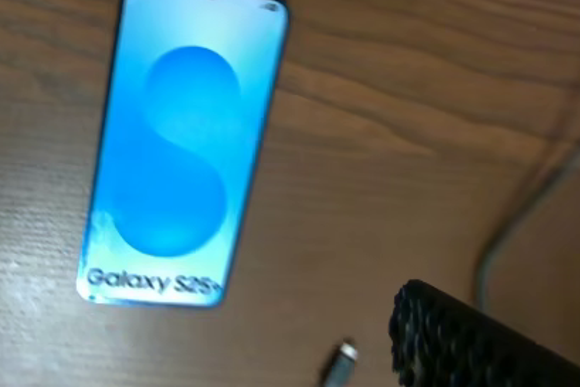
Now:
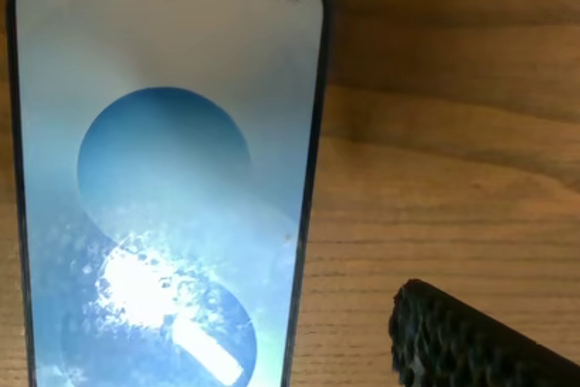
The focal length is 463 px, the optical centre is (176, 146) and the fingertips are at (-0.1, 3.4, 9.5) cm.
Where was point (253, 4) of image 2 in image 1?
[250, 10]
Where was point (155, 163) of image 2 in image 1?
[186, 89]
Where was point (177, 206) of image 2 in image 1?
[193, 114]
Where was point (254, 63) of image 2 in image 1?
[247, 41]
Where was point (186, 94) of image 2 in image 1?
[211, 52]
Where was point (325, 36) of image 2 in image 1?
[284, 32]
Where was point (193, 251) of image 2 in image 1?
[197, 141]
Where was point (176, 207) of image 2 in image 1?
[191, 115]
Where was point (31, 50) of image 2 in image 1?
[132, 16]
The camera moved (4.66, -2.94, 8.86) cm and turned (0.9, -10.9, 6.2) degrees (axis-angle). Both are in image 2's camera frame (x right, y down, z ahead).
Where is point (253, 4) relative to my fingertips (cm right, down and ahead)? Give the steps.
Same point in image 1: (250, 10)
Lens distortion: small
Corrected for the turn = (250, 10) rotated by (-0.9, 10.9, -6.2) degrees = (328, -1)
Parallax in x = 328 - 253 = 75 px
Pixels from centre = 328 - 176 = 152 px
Depth = (focal length * move right - pixels from centre * move ahead) / parallax = (463 * 4.66 - 152 * 8.86) / 75 = (2157.58 - 1346.72) / 75 = 810.86 / 75 = 10.8 cm
Right of the camera = (x - centre x) * depth / focal length = (253 - 176) * 10.8 / 463 = 1.8 cm
Down from the camera = (y - centre y) * depth / focal length = (4 - 146) * 10.8 / 463 = -3.3 cm
Offset = (right, down, depth) - fingertips = (1.8, -3.3, 10.8) - (-0.1, 3.4, 9.5) = (1.9, -6.7, 1.3) cm
Is that point where the fingertips would close? no
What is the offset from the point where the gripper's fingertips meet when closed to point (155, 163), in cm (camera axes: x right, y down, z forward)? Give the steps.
Same point in image 1: (186, 89)
Lens distortion: small
Corrected for the turn = (186, 89) rotated by (-0.9, 10.9, -6.2) degrees = (269, 90)
Parallax in x = 269 - 155 = 114 px
Pixels from centre = 269 - 176 = 93 px
Depth = (focal length * move right - pixels from centre * move ahead) / parallax = (463 * 4.66 - 93 * 8.86) / 114 = (2157.58 - 823.98) / 114 = 1333.6 / 114 = 11.7 cm
Right of the camera = (x - centre x) * depth / focal length = (155 - 176) * 11.7 / 463 = -0.5 cm
Down from the camera = (y - centre y) * depth / focal length = (163 - 146) * 11.7 / 463 = 0.4 cm
Offset = (right, down, depth) - fingertips = (-0.5, 0.4, 11.7) - (-0.1, 3.4, 9.5) = (-0.4, -3.0, 2.2) cm
Is that point where the fingertips would close? no
